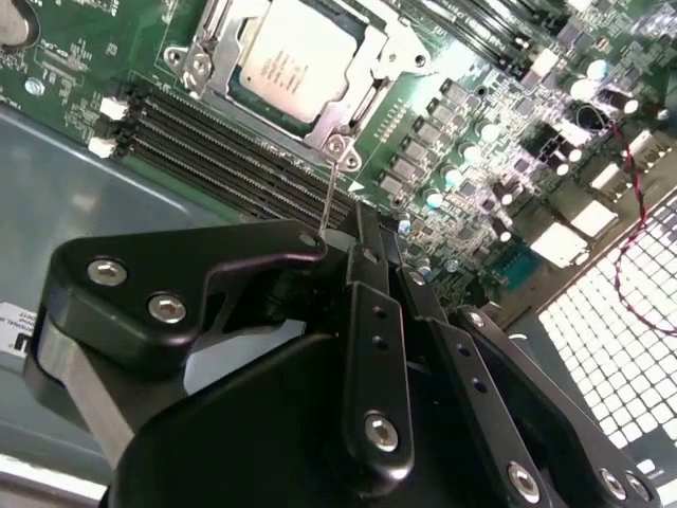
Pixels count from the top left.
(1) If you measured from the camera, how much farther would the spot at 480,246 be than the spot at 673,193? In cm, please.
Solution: Roughly 5.9 centimeters.
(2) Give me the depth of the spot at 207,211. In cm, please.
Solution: Roughly 22.5 centimeters.
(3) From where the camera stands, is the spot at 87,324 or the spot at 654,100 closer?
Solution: The spot at 87,324.
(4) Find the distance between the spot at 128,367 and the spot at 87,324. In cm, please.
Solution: Roughly 1.0 centimeters.
